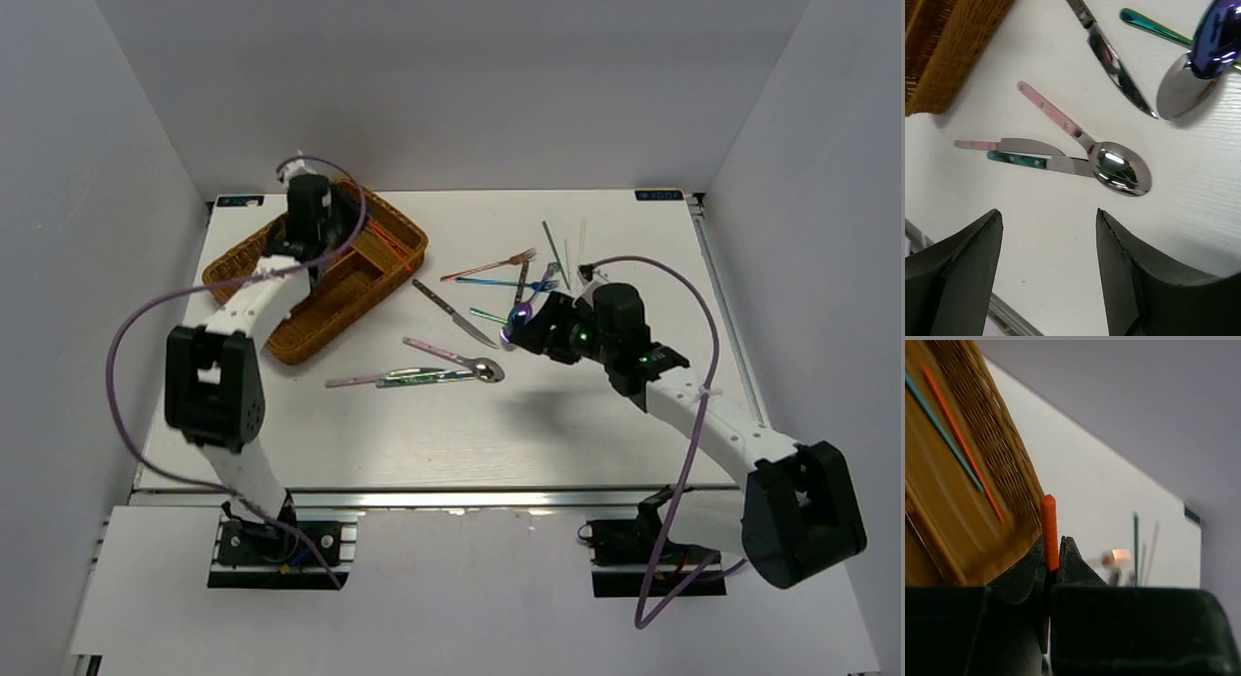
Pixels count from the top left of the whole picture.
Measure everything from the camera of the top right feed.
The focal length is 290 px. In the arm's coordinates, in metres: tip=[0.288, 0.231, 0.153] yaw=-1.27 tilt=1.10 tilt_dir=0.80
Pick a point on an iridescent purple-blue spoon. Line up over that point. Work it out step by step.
Iridescent purple-blue spoon: pixel (1230, 31)
Spot straight below the gripper: (1164, 206)
Error right in the picture ~ 0.057 m
Error up in the picture ~ 0.122 m
Picture right, in the arm's axes = (cos(yaw), sin(yaw)) = (cos(-1.27), sin(-1.27)) = (0.296, -0.955)
Picture up, in the arm's axes = (-sin(yaw), cos(yaw)) = (0.955, 0.296)
Move = error right * picture right + error up * picture up = 0.057 * (0.296, -0.955) + 0.122 * (0.955, 0.296) = (0.133, -0.018) m
Target = tip + move = (0.288, 0.231) + (0.133, -0.018) = (0.421, 0.213) m
Distance to move = sqrt(0.133**2 + (-0.018)**2) = 0.134 m
Lined up before moving (within 0.02 m)? 0.134 >= 0.02, so no
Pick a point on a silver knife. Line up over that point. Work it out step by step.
Silver knife: pixel (1109, 63)
Spot straight below the gripper: (1164, 206)
Error right in the picture ~ -0.050 m
Error up in the picture ~ 0.133 m
Picture right, in the arm's axes = (cos(yaw), sin(yaw)) = (cos(-1.27), sin(-1.27)) = (0.296, -0.955)
Picture up, in the arm's axes = (-sin(yaw), cos(yaw)) = (0.955, 0.296)
Move = error right * picture right + error up * picture up = -0.050 * (0.296, -0.955) + 0.133 * (0.955, 0.296) = (0.112, 0.087) m
Target = tip + move = (0.288, 0.231) + (0.112, 0.087) = (0.400, 0.318) m
Distance to move = sqrt(0.112**2 + 0.087**2) = 0.142 m
Lined up before moving (within 0.02 m)? 0.142 >= 0.02, so no
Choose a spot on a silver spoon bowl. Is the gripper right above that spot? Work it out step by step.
Silver spoon bowl: pixel (1185, 86)
Spot straight below the gripper: (1164, 206)
Error right in the picture ~ 0.024 m
Error up in the picture ~ 0.092 m
Picture right, in the arm's axes = (cos(yaw), sin(yaw)) = (cos(-1.27), sin(-1.27)) = (0.296, -0.955)
Picture up, in the arm's axes = (-sin(yaw), cos(yaw)) = (0.955, 0.296)
Move = error right * picture right + error up * picture up = 0.024 * (0.296, -0.955) + 0.092 * (0.955, 0.296) = (0.095, 0.004) m
Target = tip + move = (0.288, 0.231) + (0.095, 0.004) = (0.383, 0.235) m
Distance to move = sqrt(0.095**2 + 0.004**2) = 0.095 m
Lined up (within 0.02 m)? 0.095 >= 0.02, so no
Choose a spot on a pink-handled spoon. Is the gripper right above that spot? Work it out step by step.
Pink-handled spoon: pixel (1081, 140)
Spot straight below the gripper: (1164, 206)
Error right in the picture ~ -0.085 m
Error up in the picture ~ 0.063 m
Picture right, in the arm's axes = (cos(yaw), sin(yaw)) = (cos(-1.27), sin(-1.27)) = (0.296, -0.955)
Picture up, in the arm's axes = (-sin(yaw), cos(yaw)) = (0.955, 0.296)
Move = error right * picture right + error up * picture up = -0.085 * (0.296, -0.955) + 0.063 * (0.955, 0.296) = (0.035, 0.100) m
Target = tip + move = (0.288, 0.231) + (0.035, 0.100) = (0.323, 0.331) m
Distance to move = sqrt(0.035**2 + 0.100**2) = 0.106 m
Lined up (within 0.02 m)? 0.106 >= 0.02, so no
